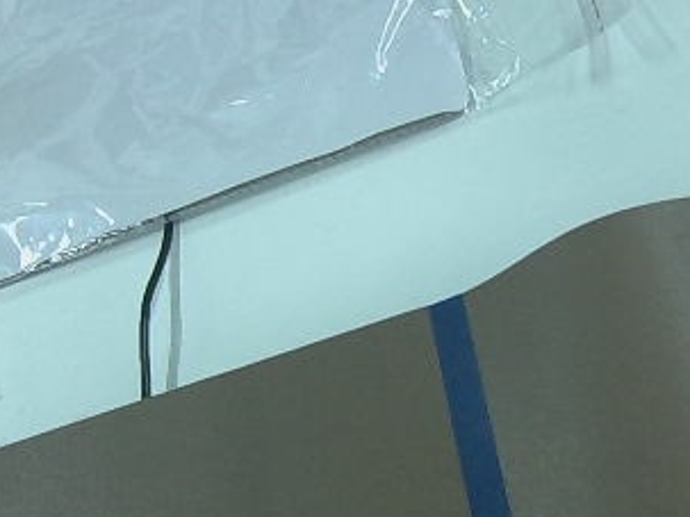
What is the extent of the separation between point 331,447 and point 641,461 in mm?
80

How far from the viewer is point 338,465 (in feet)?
0.883

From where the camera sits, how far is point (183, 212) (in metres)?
0.499

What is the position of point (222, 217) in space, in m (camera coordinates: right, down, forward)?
(-0.054, -0.018, 0.487)

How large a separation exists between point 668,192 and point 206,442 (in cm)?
21.0

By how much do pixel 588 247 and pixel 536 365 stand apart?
0.034 m

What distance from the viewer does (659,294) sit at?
0.256 m

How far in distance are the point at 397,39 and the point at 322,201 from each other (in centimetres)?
9.0

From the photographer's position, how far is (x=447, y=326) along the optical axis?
0.912ft

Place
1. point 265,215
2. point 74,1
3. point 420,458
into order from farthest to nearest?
point 74,1 → point 265,215 → point 420,458

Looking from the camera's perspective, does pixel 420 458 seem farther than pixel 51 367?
No

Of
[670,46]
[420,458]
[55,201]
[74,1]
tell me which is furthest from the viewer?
[74,1]

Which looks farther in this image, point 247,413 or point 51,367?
point 51,367

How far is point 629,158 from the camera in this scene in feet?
1.366

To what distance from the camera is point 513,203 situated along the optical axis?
16.79 inches

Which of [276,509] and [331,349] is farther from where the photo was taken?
[331,349]

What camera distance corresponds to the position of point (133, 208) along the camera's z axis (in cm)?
51.0

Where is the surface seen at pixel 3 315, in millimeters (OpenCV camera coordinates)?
(-157, 27, 509)

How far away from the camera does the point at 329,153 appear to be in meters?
0.480

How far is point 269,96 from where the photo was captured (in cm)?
51.3

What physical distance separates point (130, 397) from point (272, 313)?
2.71 inches

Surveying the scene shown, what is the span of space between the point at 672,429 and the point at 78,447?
0.167 m

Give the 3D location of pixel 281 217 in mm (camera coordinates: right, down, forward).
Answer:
(-27, -18, 473)
